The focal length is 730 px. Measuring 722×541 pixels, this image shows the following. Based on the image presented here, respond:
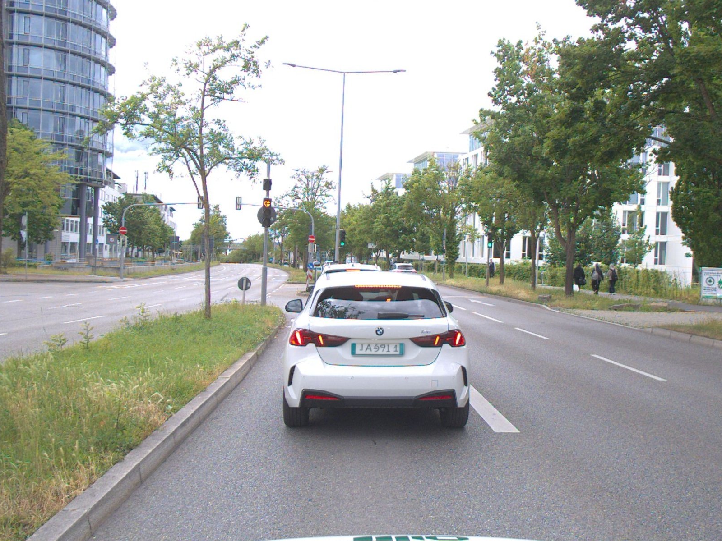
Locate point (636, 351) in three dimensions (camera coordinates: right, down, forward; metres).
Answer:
(5.20, 1.47, 13.67)

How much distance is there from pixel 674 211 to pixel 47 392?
1252 inches

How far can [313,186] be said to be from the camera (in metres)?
77.3

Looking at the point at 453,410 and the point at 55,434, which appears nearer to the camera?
the point at 55,434

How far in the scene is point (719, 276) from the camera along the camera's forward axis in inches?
1179

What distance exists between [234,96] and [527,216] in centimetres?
2379

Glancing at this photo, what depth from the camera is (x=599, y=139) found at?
61.9 feet

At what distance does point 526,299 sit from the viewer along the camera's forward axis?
3143cm

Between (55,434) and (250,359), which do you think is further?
(250,359)

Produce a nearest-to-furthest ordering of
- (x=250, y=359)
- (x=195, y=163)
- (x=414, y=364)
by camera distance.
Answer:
1. (x=414, y=364)
2. (x=250, y=359)
3. (x=195, y=163)

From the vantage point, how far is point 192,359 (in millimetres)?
10200

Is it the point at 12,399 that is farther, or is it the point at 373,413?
the point at 373,413

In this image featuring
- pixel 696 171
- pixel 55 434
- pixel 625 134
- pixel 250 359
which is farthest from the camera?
pixel 696 171

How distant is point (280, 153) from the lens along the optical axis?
15.8 meters

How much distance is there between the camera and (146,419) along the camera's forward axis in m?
6.21

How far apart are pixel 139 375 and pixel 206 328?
19.4 feet

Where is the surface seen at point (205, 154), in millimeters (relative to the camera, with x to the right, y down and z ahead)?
(-3355, -2390, 15764)

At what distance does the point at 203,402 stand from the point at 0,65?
11.6 feet

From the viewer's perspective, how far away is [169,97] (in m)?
15.9

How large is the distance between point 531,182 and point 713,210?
8.11m

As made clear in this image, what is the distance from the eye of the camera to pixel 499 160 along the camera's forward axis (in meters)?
32.2

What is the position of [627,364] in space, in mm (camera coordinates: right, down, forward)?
(4411, 1473, 11969)

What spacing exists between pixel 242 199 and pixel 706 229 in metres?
35.6
